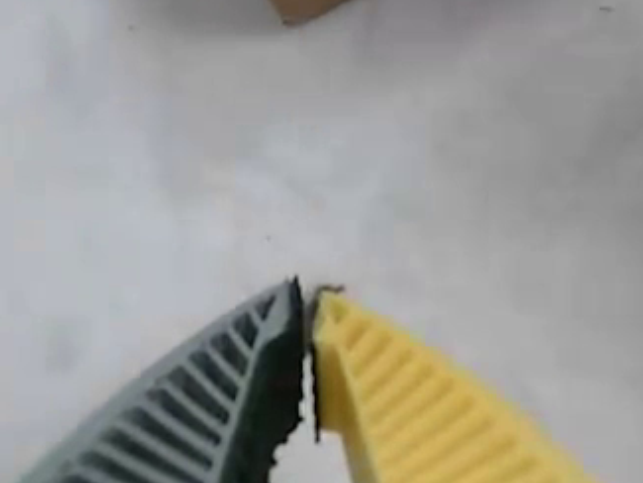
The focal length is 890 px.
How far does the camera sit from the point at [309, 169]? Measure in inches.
7.9 inches
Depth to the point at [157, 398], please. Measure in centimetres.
11.1 centimetres
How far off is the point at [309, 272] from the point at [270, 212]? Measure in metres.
0.018 metres
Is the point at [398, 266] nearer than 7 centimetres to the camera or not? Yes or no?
no
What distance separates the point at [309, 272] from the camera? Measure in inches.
7.5 inches
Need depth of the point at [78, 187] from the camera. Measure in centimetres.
22.1 centimetres
